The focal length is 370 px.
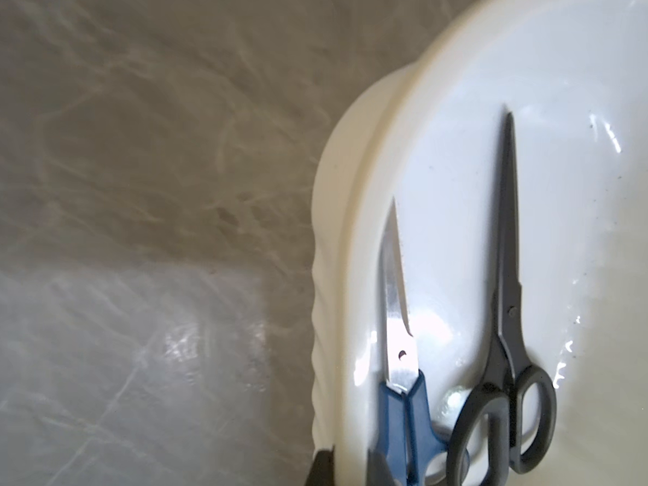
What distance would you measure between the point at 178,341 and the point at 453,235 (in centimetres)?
10.6

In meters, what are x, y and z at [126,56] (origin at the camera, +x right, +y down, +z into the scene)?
(-0.051, -0.045, 0.101)

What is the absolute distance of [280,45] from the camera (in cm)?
11.0

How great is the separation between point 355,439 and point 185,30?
4.12 inches

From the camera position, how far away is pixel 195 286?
4.88 inches

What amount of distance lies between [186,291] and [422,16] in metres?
0.11

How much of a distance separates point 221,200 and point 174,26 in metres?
0.04

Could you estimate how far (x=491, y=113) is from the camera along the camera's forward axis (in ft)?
0.41

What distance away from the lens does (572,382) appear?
0.18 m

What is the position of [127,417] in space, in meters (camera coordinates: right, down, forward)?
(-0.070, 0.059, 0.132)

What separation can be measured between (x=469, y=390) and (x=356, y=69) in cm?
13.7

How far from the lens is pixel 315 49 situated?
112mm

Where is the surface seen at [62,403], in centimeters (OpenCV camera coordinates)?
(-8.7, 5.0, 12.4)

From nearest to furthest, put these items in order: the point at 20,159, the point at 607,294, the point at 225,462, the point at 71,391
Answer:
the point at 20,159 < the point at 71,391 < the point at 225,462 < the point at 607,294

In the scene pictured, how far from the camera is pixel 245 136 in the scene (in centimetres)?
11.4

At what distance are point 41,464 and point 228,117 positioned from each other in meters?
0.13

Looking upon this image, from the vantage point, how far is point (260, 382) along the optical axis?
142 millimetres

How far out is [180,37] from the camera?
103 mm

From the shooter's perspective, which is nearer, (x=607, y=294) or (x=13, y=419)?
(x=13, y=419)

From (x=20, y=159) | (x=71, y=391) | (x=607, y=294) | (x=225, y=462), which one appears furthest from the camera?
(x=607, y=294)

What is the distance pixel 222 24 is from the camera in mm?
104

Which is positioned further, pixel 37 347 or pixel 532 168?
pixel 532 168

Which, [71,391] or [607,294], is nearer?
[71,391]
